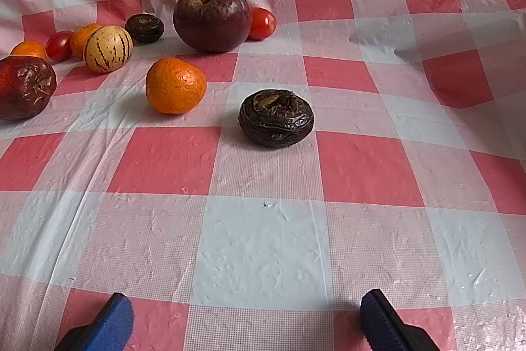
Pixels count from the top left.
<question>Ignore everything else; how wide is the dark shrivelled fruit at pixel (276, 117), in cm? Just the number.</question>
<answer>4.2</answer>
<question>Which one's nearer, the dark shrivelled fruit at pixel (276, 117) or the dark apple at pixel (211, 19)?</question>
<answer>dark shrivelled fruit</answer>
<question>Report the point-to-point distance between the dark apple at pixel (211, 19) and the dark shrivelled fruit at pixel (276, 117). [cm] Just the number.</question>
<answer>12.3</answer>
